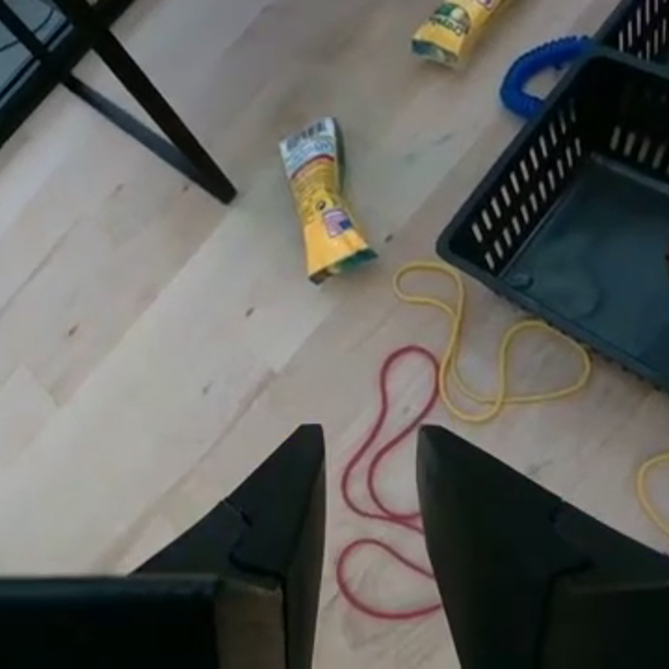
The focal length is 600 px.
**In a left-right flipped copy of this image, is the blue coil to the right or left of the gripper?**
left

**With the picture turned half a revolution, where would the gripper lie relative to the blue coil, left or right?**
right

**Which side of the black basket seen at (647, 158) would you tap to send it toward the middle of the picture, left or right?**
right

